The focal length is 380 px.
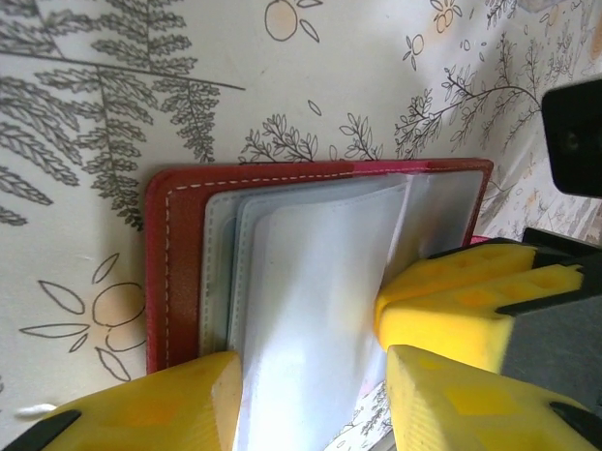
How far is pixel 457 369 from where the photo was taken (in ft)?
0.246

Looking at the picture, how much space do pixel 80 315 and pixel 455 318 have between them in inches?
3.69

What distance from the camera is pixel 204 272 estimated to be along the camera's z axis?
8.2 cm

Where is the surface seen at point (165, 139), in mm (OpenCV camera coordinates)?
(-25, -16, 71)

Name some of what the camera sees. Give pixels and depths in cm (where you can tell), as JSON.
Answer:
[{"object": "clear sleeves", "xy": [312, 256]}, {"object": "red card holder", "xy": [176, 266], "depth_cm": 7.7}]

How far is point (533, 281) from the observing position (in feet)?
0.386

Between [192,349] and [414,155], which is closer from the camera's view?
[192,349]

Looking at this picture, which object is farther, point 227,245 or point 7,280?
point 227,245

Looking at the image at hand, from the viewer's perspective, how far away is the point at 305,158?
3.81 inches

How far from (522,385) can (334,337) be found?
6.4cm

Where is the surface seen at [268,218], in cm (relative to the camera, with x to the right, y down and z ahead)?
(-0.7, -0.2, 8.6)

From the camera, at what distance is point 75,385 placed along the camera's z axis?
7.6 cm

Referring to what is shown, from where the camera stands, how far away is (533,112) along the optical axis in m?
0.199

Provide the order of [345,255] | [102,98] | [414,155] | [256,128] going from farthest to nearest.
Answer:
[414,155] → [345,255] → [256,128] → [102,98]

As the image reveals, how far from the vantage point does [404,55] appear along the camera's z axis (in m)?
0.109

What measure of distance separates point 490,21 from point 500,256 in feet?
0.282

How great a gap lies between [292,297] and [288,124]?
0.045m

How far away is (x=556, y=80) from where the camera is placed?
0.207 metres
